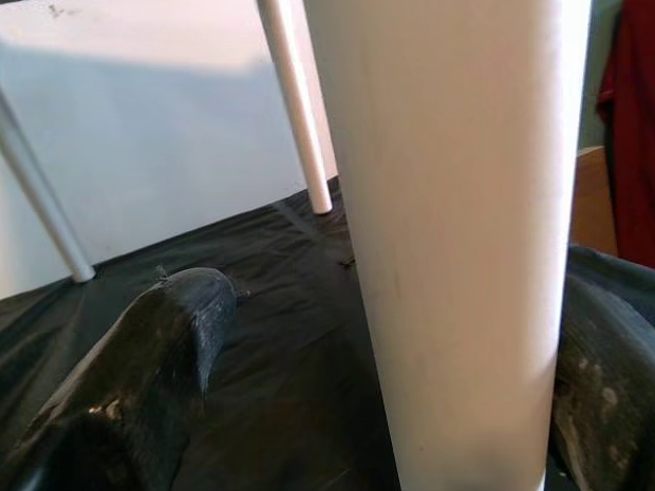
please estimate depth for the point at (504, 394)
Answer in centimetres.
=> about 6.7 centimetres
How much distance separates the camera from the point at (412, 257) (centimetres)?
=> about 6.3 centimetres
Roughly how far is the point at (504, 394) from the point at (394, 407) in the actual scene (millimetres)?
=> about 22 millimetres
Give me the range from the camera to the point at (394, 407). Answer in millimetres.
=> about 81 millimetres
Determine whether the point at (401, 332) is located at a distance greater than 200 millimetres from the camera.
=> no
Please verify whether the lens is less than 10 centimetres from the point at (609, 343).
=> yes
